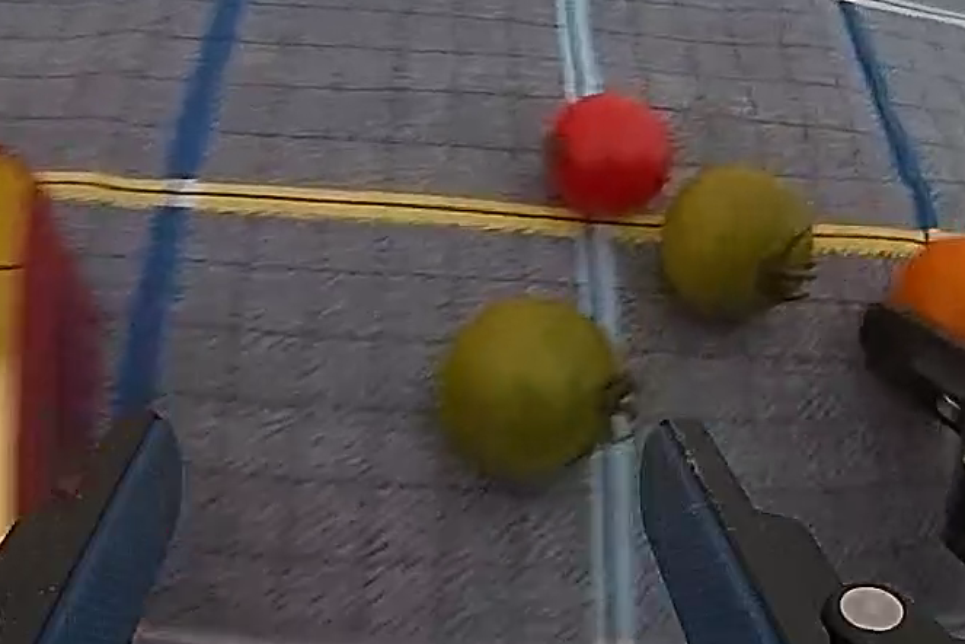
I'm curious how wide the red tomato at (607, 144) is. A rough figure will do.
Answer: 30 millimeters
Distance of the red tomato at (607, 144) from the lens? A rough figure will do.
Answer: 206 millimeters
